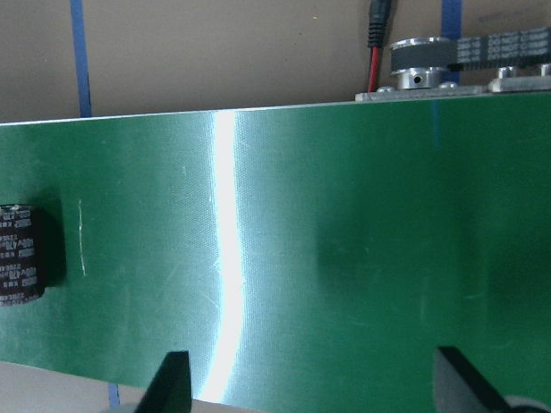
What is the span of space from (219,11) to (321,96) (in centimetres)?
8.4

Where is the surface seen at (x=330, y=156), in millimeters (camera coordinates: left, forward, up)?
(-24, 182, 22)

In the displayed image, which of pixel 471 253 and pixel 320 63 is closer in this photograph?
pixel 471 253

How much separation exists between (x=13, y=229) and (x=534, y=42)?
26.2cm

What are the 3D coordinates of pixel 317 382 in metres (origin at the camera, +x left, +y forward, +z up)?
(-0.020, 0.201, -0.085)

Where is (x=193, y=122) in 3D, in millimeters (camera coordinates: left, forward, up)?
(40, 201, 41)

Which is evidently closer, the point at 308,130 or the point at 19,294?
the point at 308,130

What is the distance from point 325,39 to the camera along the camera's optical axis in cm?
23.8

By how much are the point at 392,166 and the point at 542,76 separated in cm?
6.4

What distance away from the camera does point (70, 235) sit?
23.7cm

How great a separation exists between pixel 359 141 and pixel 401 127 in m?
0.018

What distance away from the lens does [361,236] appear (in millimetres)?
184

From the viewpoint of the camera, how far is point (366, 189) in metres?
0.180

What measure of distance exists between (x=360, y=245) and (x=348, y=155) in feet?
0.134

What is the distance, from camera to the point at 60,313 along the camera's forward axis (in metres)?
0.248

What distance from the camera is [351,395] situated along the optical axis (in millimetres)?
196

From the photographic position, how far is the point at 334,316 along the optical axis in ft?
0.637

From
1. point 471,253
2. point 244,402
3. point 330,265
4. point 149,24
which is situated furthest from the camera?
point 149,24

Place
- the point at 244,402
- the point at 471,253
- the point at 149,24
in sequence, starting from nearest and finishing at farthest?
the point at 471,253 → the point at 244,402 → the point at 149,24

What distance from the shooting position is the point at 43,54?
0.303 meters

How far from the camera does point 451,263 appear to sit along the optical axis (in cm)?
17.4

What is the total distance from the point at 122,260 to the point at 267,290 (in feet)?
0.275

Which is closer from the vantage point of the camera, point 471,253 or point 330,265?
point 471,253
